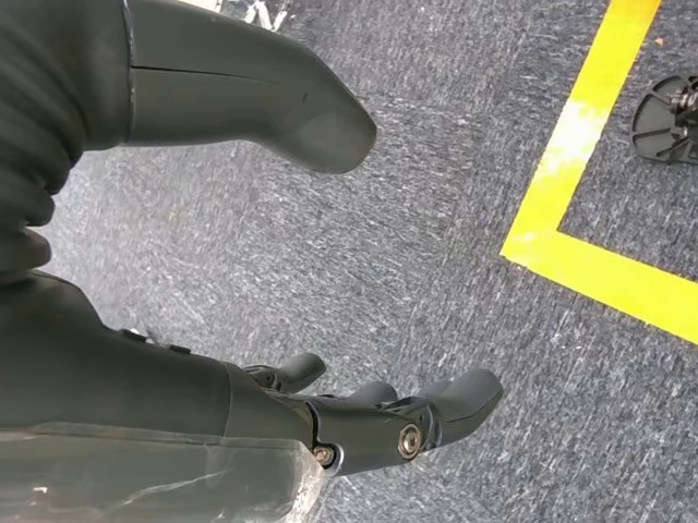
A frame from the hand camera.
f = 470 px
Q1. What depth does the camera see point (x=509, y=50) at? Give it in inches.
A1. 28.6 inches or so.

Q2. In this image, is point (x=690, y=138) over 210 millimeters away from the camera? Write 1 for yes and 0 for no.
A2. 1

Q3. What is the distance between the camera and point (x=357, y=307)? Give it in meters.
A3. Close to 0.874 meters.

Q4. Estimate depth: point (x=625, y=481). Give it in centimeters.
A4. Depth: 54.3 centimeters.

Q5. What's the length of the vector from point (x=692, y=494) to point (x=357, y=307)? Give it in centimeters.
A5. approx 55.4 centimeters

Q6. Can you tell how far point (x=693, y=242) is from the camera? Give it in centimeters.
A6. Maybe 52.9 centimeters.

